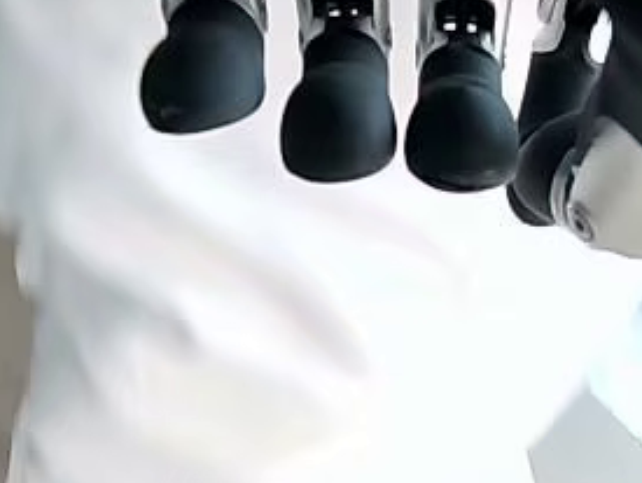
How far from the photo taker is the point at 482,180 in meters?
0.124

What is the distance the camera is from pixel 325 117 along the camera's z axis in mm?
126

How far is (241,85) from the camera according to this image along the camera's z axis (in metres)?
0.126

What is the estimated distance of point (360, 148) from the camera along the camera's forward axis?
0.127 metres

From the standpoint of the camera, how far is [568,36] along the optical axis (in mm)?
142

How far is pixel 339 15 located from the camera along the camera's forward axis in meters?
0.140

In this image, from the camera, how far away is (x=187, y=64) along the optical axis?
12.3cm

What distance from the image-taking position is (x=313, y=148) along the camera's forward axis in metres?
0.127

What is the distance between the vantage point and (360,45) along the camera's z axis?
0.137 m
